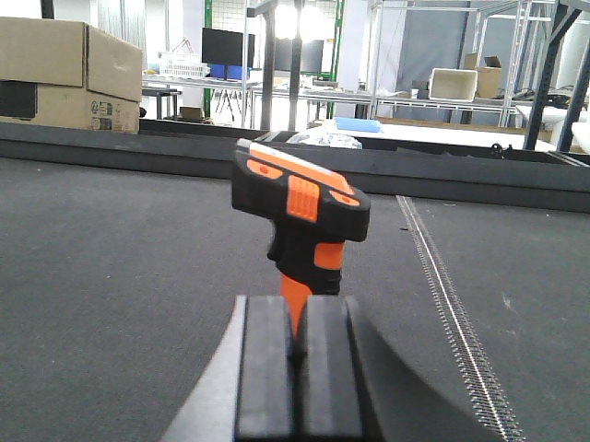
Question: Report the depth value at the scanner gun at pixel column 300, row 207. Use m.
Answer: 0.290 m

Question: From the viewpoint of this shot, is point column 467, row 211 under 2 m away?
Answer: Yes

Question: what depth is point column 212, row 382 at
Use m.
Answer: 0.084 m

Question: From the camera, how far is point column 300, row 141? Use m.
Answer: 1.670 m

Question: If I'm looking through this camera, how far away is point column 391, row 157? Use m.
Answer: 0.890 m

